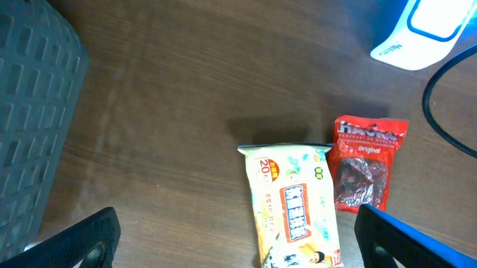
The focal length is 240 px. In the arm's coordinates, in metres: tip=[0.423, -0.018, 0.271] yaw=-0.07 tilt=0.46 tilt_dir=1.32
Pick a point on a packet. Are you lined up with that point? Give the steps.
Packet: pixel (288, 176)
Where the gripper would land: (222, 154)
Gap right in the picture ≈ 0.094 m
Gap up in the picture ≈ -0.025 m
Picture right, in the arm's axes = (cos(yaw), sin(yaw)) = (cos(-0.07), sin(-0.07)) = (0.998, -0.070)
Picture up, in the arm's axes = (-sin(yaw), cos(yaw)) = (0.070, 0.998)
Move = gap right · picture right + gap up · picture up = 0.094 · (0.998, -0.070) + (-0.025) · (0.070, 0.998) = (0.092, -0.032) m
Goal = tip + move = (0.423, -0.018) + (0.092, -0.032) = (0.515, -0.050) m
Distance to move = √(0.092² + (-0.032)²) = 0.097 m
Lined up (within 0.02 m)? 0.097 ≥ 0.02, so no
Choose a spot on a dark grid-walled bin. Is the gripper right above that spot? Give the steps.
Dark grid-walled bin: pixel (43, 54)
Where the gripper would land: (222, 154)
Gap right in the picture ≈ -0.179 m
Gap up in the picture ≈ 0.110 m
Picture right, in the arm's axes = (cos(yaw), sin(yaw)) = (cos(-0.07), sin(-0.07)) = (0.998, -0.070)
Picture up, in the arm's axes = (-sin(yaw), cos(yaw)) = (0.070, 0.998)
Move = gap right · picture right + gap up · picture up = -0.179 · (0.998, -0.070) + 0.110 · (0.070, 0.998) = (-0.171, 0.122) m
Goal = tip + move = (0.423, -0.018) + (-0.171, 0.122) = (0.252, 0.104) m
Distance to move = √((-0.171)² + 0.122²) = 0.210 m
Lined up (within 0.02 m)? 0.210 ≥ 0.02, so no
